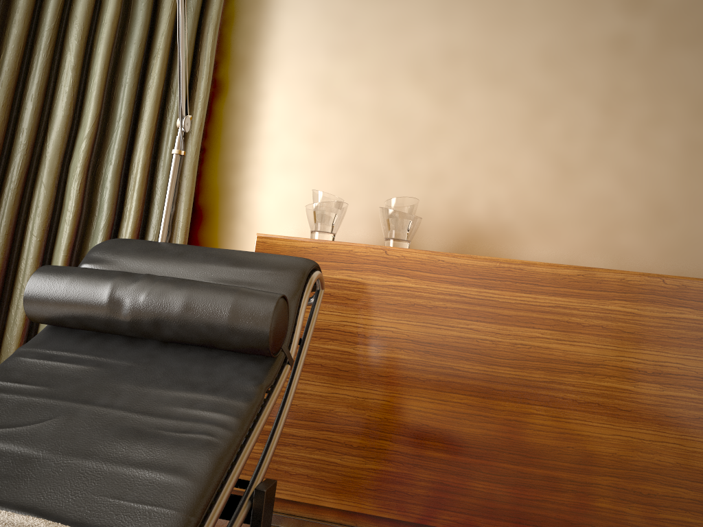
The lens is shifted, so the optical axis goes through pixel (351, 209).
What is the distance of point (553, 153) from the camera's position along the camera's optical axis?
236 centimetres

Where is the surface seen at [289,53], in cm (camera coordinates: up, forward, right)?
(67, 262, -27)

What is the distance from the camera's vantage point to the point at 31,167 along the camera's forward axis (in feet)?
7.01

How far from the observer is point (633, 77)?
2364mm

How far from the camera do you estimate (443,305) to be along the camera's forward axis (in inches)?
74.6

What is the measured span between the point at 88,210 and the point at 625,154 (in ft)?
6.61

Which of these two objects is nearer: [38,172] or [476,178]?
[38,172]

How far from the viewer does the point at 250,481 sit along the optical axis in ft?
3.81

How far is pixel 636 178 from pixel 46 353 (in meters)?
2.04

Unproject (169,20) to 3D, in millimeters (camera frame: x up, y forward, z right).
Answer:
(726, 2340, -703)

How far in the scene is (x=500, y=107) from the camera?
2.43 metres

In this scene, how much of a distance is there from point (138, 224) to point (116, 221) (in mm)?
99

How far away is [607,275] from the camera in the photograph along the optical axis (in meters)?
1.83

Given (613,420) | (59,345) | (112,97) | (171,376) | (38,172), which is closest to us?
(171,376)

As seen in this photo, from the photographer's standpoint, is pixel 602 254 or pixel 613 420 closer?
pixel 613 420

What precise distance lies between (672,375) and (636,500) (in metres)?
0.37

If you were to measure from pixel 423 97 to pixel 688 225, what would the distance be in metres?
1.11

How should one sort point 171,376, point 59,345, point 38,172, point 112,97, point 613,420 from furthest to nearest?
point 112,97
point 38,172
point 613,420
point 59,345
point 171,376

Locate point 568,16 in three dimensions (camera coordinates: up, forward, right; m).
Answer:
(0.78, 2.45, 0.88)

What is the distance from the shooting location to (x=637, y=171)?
2.30 metres

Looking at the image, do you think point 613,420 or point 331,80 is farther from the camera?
point 331,80

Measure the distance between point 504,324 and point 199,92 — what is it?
146 cm

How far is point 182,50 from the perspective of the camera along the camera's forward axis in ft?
5.87
